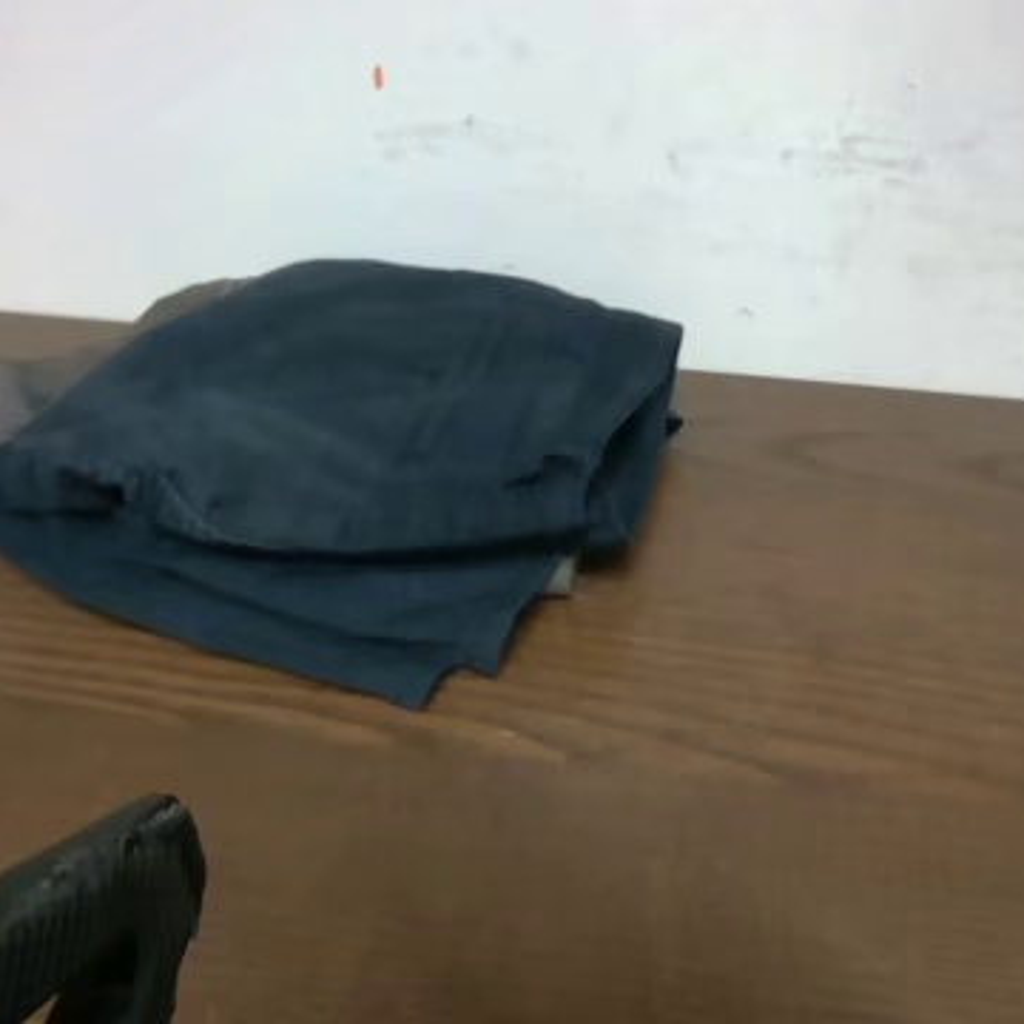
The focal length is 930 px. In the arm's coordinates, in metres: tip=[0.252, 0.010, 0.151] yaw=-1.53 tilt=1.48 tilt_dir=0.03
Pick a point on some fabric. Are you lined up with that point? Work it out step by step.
Fabric: pixel (308, 487)
Where the gripper would land if lowered straight down: below the picture
Gap right in the picture: about -0.125 m
Gap up in the picture: about 0.267 m
Picture right, in the arm's axes = (cos(yaw), sin(yaw)) = (cos(-1.53), sin(-1.53)) = (0.041, -0.999)
Picture up, in the arm's axes = (-sin(yaw), cos(yaw)) = (0.999, 0.041)
Move = gap right * picture right + gap up * picture up = -0.125 * (0.041, -0.999) + 0.267 * (0.999, 0.041) = (0.262, 0.136) m
New position = tip + move = (0.252, 0.010) + (0.262, 0.136) = (0.514, 0.146) m
Length of the move = sqrt(0.262^2 + 0.136^2) = 0.295 m
Lined up (within 0.02 m)? 0.295 >= 0.02, so no
